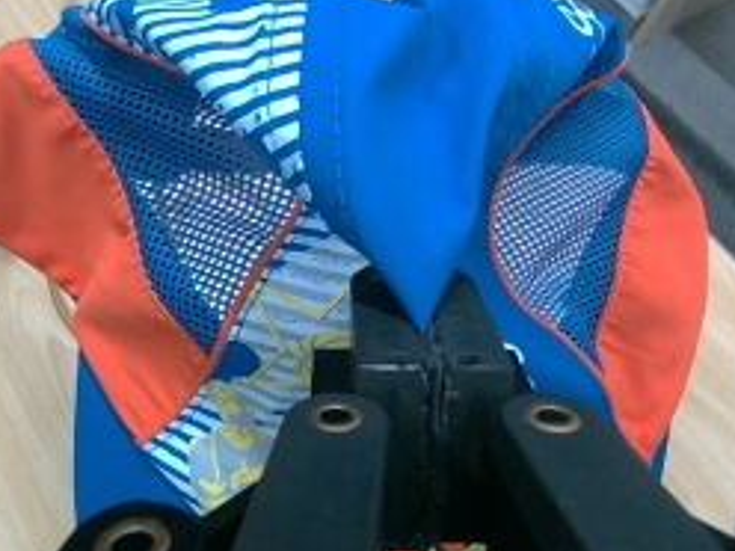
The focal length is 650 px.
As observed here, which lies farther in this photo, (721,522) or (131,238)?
(721,522)

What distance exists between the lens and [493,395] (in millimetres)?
80

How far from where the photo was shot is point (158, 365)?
0.466 feet

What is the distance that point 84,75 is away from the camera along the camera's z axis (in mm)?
119

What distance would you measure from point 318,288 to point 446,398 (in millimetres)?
50

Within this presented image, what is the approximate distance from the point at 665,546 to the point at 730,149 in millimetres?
1624

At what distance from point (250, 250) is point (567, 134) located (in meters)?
0.070

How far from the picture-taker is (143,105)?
0.119m

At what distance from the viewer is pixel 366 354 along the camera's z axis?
8.3 centimetres

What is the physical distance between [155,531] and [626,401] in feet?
0.388

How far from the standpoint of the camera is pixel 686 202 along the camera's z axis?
153 mm

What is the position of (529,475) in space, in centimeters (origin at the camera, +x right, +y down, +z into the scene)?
(1.6, 2.0, 6.4)

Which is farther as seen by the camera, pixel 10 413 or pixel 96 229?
pixel 10 413

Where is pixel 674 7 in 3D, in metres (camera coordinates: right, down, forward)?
(0.709, -0.621, 1.495)

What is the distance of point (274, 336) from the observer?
130 millimetres

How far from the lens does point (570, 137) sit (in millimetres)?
137

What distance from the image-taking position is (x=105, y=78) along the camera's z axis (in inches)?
4.64

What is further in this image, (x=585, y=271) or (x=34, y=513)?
(x=34, y=513)

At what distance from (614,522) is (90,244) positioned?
12.7cm

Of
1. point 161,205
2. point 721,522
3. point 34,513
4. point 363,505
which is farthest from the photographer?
point 721,522

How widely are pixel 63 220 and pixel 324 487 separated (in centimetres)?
11.0

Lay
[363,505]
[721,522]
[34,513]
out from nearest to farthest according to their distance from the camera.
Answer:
[363,505] < [34,513] < [721,522]

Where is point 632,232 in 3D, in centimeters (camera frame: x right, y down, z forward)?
(5.9, -1.0, 14.6)
